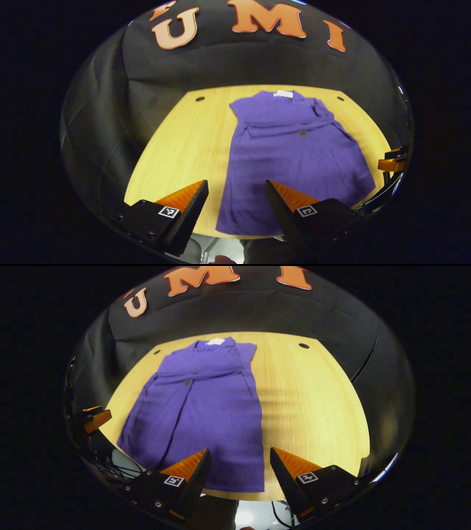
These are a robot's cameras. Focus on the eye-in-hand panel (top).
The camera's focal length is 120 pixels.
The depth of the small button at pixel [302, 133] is 0.336 m.
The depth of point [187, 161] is 0.319 m.
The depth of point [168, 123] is 0.472 m.
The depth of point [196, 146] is 0.360 m.
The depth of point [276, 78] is 0.618 m.
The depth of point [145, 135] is 0.768 m.
